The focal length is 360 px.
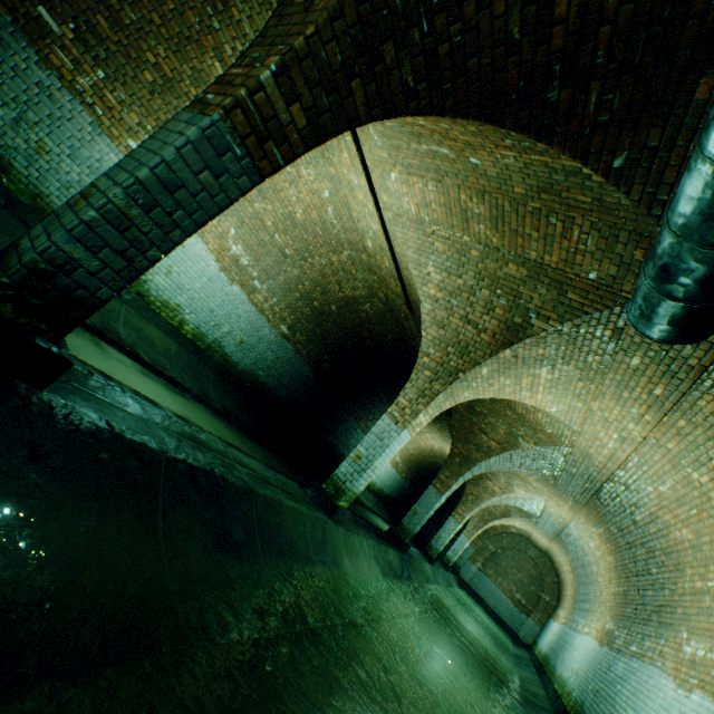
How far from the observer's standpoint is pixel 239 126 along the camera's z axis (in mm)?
2172

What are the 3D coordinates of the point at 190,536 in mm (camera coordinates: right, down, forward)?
(-1237, 1328, 2648)

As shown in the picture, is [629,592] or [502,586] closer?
[629,592]

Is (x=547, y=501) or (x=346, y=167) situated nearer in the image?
(x=346, y=167)

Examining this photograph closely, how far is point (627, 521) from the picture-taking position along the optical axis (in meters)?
7.96

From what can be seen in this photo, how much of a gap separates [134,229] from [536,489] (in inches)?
533

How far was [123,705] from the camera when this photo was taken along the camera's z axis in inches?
62.4

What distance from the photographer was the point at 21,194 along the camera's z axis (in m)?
5.26

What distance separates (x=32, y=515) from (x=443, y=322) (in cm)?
559

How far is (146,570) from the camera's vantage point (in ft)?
6.91

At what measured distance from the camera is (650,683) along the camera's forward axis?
5.48 m

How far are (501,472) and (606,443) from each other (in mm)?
7261

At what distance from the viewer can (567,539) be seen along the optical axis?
13938mm

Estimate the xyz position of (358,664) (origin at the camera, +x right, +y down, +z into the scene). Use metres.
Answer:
(0.02, 3.13, 3.64)

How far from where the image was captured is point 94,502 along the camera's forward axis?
6.79 feet

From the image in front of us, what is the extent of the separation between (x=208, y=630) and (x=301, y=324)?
8.34 metres

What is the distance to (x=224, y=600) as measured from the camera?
249 centimetres

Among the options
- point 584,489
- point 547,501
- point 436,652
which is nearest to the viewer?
point 436,652

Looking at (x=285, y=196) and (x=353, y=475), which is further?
(x=285, y=196)

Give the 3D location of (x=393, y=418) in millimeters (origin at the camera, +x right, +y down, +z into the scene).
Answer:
(626, 1069, 6164)

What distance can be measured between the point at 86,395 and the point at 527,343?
5.26 meters

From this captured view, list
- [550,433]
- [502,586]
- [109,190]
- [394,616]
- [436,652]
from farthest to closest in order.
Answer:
[502,586], [550,433], [436,652], [394,616], [109,190]

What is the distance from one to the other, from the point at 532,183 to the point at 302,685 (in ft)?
16.3
